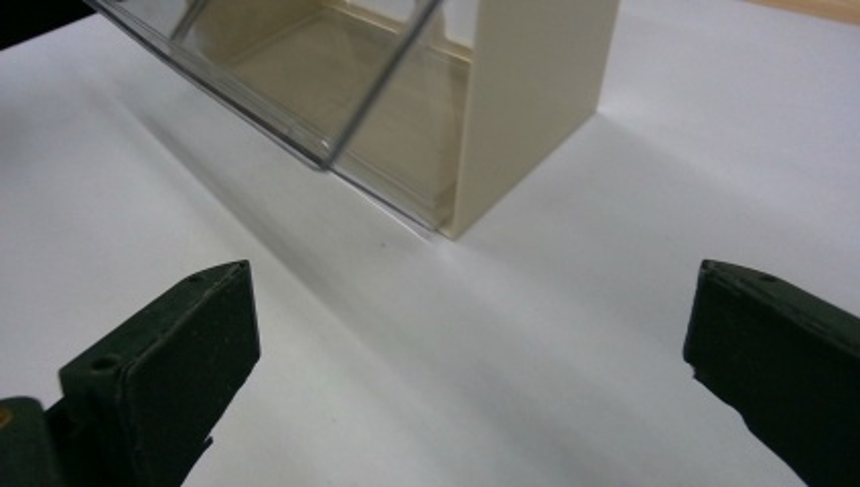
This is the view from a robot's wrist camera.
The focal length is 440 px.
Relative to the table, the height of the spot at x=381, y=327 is 0 cm.
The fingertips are 7 cm off the table.
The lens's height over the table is 17 cm.
